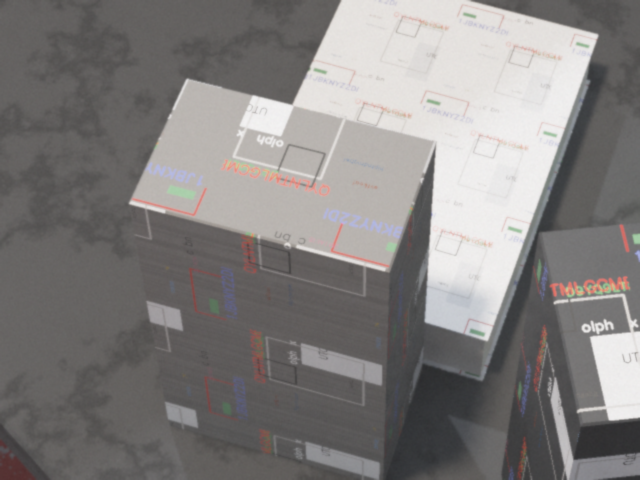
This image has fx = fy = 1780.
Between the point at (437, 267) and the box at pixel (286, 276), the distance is 14.9 cm.
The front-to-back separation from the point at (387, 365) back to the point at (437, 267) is 10.3 cm.
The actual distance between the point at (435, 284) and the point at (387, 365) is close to 10.5 cm.
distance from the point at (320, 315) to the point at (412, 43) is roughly 22.9 cm
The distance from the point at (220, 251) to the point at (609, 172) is 27.0 cm.
